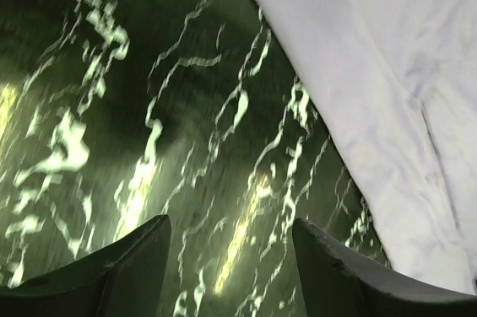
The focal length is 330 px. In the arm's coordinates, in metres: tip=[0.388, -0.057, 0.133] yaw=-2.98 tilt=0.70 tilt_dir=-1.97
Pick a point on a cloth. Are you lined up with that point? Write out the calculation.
Cloth: at (395, 56)
Spot straight below the gripper: (169, 166)
Error right in the picture ≈ 0.214 m
Error up in the picture ≈ 0.091 m
Picture right, in the arm's axes = (cos(yaw), sin(yaw)) = (cos(-2.98), sin(-2.98)) = (-0.987, -0.161)
Picture up, in the arm's axes = (-sin(yaw), cos(yaw)) = (0.161, -0.987)
Move = error right · picture right + error up · picture up = 0.214 · (-0.987, -0.161) + 0.091 · (0.161, -0.987) = (-0.197, -0.124) m
Target = tip + move = (0.388, -0.057) + (-0.197, -0.124) = (0.191, -0.181) m
Length of the move = √((-0.197)² + (-0.124)²) = 0.233 m
Lined up (within 0.02 m)? 0.233 ≥ 0.02, so no
